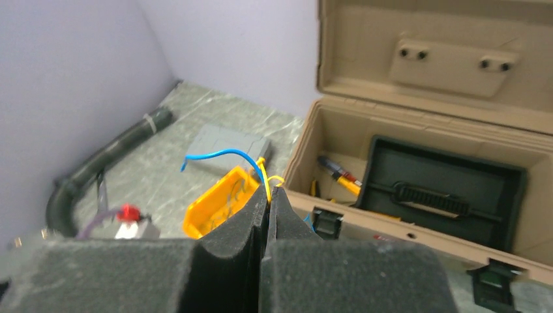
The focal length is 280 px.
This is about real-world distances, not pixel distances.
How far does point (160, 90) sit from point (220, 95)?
213 millimetres

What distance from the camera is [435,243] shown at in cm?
41.5

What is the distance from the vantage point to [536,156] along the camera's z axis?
496mm

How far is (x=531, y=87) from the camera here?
0.460 meters

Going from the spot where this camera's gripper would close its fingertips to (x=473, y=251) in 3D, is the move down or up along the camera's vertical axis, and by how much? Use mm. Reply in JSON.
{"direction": "down", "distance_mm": 120}

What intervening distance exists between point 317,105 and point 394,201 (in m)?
0.258

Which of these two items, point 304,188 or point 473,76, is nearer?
point 473,76

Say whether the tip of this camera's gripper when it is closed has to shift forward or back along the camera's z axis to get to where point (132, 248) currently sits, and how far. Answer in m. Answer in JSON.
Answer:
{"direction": "back", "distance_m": 0.117}

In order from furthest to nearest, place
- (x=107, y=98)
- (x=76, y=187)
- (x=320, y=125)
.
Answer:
(x=107, y=98)
(x=76, y=187)
(x=320, y=125)

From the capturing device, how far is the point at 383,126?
0.568 m

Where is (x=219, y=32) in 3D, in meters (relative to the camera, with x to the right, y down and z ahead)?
(-0.155, -0.305, 0.703)

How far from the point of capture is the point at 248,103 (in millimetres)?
850

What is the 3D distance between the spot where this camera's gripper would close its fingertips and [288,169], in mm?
360

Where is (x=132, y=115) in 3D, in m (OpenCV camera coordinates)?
(-0.453, -0.122, 0.856)

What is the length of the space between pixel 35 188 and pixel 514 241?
103.3cm

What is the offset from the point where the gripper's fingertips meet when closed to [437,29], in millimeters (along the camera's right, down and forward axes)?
(251, -217, 291)

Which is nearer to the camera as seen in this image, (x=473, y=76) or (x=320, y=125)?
(x=473, y=76)

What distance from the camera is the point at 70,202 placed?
0.700 meters

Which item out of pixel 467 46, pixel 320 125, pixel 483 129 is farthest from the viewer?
pixel 320 125

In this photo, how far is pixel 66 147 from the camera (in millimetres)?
708

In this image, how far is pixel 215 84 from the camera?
2.892 ft

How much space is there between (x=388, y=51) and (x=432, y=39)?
0.231ft

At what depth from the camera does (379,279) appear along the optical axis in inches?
1.19

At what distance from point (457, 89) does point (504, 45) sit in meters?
0.091

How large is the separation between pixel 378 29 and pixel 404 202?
33.6 cm

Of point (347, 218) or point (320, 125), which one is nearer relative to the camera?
point (347, 218)

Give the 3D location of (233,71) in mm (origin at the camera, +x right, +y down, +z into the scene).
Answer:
(-136, -234, 791)
